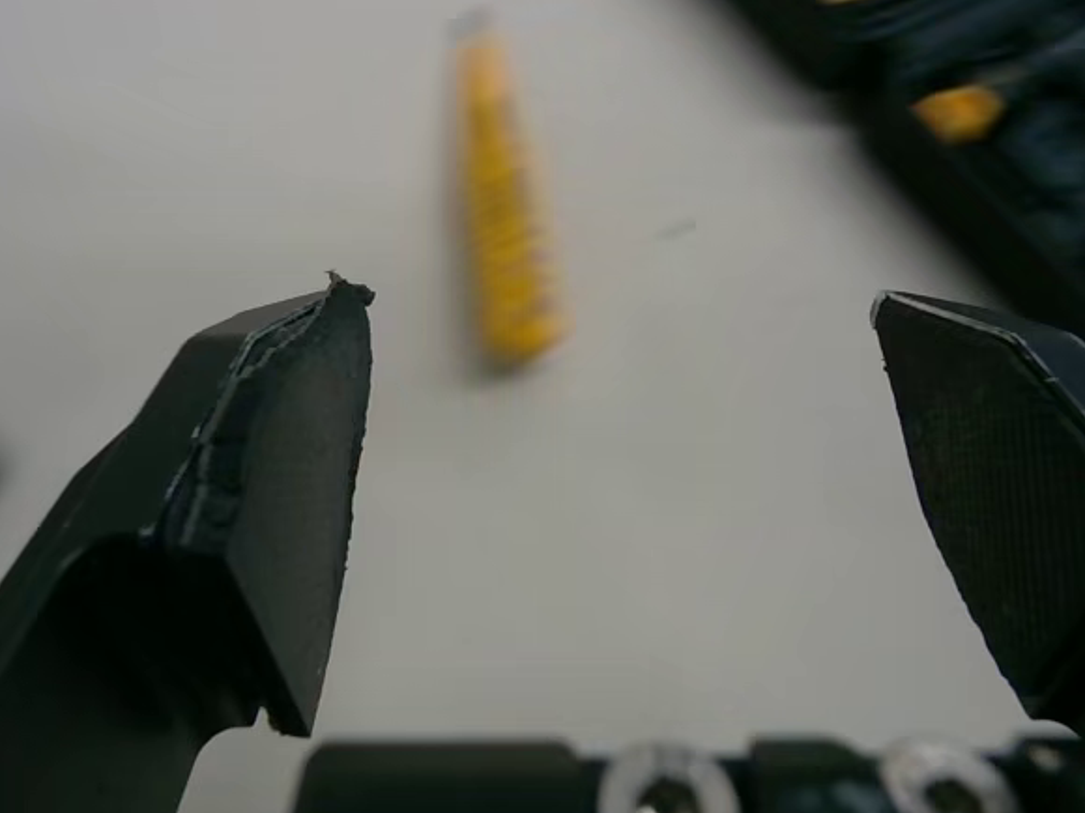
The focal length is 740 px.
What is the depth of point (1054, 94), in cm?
26.4
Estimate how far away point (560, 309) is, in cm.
19.5
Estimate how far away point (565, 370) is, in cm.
18.6
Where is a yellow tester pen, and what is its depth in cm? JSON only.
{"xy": [520, 322], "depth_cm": 18.9}
